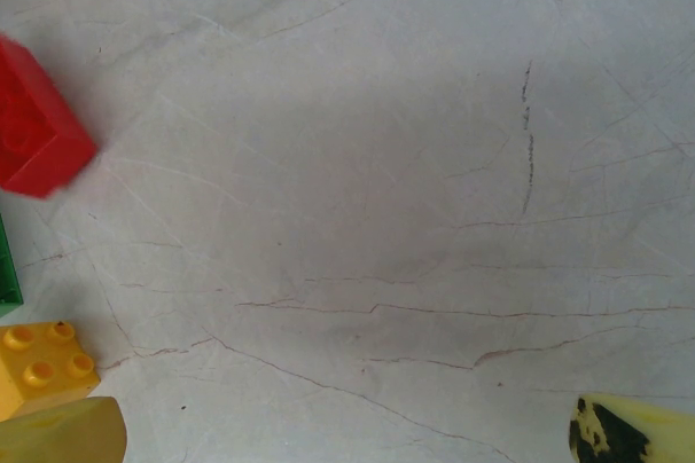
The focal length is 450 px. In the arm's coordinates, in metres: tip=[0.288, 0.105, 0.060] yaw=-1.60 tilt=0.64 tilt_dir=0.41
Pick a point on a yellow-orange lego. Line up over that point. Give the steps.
Yellow-orange lego: pixel (34, 368)
Where the gripper would land: (394, 379)
Offset right in the picture: about -0.121 m
Offset up in the picture: about 0.003 m
Picture right, in the arm's axes = (cos(yaw), sin(yaw)) = (cos(-1.60), sin(-1.60)) = (-0.029, -1.000)
Picture up, in the arm's axes = (-sin(yaw), cos(yaw)) = (1.000, -0.029)
Move = offset right * picture right + offset up * picture up = -0.121 * (-0.029, -1.000) + 0.003 * (1.000, -0.029) = (0.007, 0.121) m
Target = tip + move = (0.288, 0.105) + (0.007, 0.121) = (0.295, 0.226) m
Distance to move = sqrt(0.007^2 + 0.121^2) = 0.121 m
Lined up before the move (within 0.02 m)? 0.121 >= 0.02, so no
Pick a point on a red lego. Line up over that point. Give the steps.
Red lego: pixel (34, 146)
Where the gripper would land: (394, 379)
Offset right in the picture: about -0.127 m
Offset up in the picture: about 0.083 m
Picture right, in the arm's axes = (cos(yaw), sin(yaw)) = (cos(-1.60), sin(-1.60)) = (-0.029, -1.000)
Picture up, in the arm's axes = (-sin(yaw), cos(yaw)) = (1.000, -0.029)
Move = offset right * picture right + offset up * picture up = -0.127 * (-0.029, -1.000) + 0.083 * (1.000, -0.029) = (0.087, 0.125) m
Target = tip + move = (0.288, 0.105) + (0.087, 0.125) = (0.375, 0.230) m
Distance to move = sqrt(0.087^2 + 0.125^2) = 0.152 m
Lined up before the move (within 0.02 m)? 0.152 >= 0.02, so no
